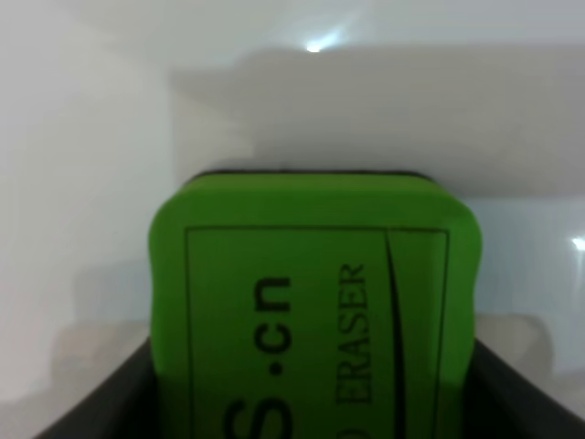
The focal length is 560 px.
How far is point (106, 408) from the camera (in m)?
0.085
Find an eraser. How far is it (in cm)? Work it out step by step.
Pixel: (315, 293)
Endpoints: (152, 305), (473, 305)
Apparent size = 473 − 152 = 321 px
Physical size ≈ 5.4 cm
Distance from the camera = focal length × physical size ÷ apparent size = 560 × 5.4 ÷ 321 = 9.4 cm
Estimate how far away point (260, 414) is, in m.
0.098
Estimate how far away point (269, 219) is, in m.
0.092
